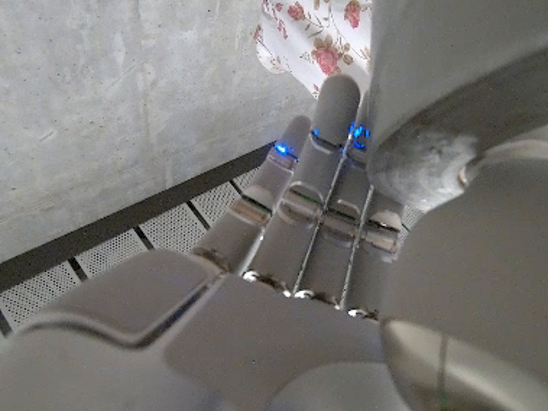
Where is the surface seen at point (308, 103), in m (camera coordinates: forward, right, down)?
(1.559, 0.180, -0.450)

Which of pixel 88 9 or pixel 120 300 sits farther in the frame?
pixel 88 9

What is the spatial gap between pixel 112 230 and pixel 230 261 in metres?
1.232

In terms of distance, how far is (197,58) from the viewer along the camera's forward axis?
98.8cm

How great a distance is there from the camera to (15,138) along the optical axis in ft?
2.765

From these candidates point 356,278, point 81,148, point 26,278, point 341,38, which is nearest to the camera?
point 356,278

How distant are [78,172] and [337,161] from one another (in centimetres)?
106.0

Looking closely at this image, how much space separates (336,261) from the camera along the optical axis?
0.108 meters

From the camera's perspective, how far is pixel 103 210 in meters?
1.196

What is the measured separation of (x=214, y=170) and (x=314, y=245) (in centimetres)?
135.4

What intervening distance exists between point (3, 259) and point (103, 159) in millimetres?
394

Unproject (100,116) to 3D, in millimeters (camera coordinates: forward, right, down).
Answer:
(934, -431, -208)

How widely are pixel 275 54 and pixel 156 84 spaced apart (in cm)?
35.4

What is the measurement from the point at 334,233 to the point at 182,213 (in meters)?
1.250

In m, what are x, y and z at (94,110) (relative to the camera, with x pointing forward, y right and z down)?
(0.913, -0.433, -0.216)

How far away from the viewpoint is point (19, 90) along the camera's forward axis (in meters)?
0.776

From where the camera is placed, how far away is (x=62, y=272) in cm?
112.5

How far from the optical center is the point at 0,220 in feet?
3.206

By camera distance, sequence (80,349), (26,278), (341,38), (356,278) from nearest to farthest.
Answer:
1. (80,349)
2. (356,278)
3. (341,38)
4. (26,278)

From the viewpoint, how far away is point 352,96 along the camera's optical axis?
0.423 ft

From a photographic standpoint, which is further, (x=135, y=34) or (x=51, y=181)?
(x=51, y=181)

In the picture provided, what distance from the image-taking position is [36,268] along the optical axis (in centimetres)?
111.1

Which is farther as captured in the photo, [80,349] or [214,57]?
[214,57]
